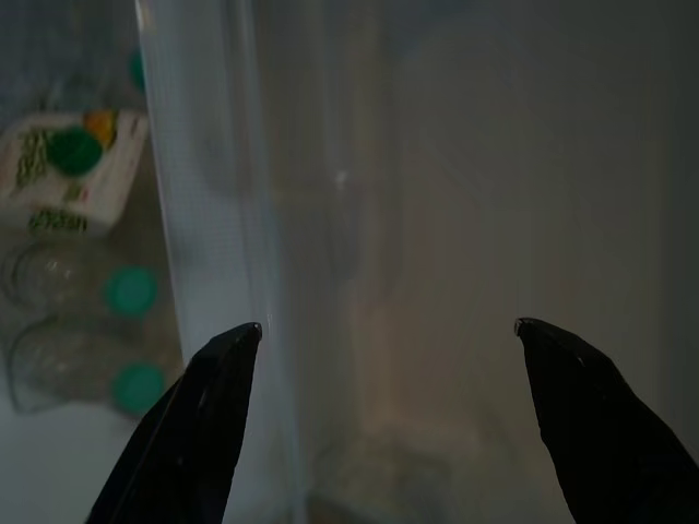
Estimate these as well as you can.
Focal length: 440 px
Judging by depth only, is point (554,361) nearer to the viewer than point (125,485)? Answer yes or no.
No
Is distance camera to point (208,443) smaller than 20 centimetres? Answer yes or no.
Yes
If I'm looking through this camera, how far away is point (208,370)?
8 centimetres
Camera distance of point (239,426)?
9 centimetres
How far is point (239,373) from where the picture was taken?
9 centimetres
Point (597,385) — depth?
8 centimetres
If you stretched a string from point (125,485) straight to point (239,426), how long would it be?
3 centimetres
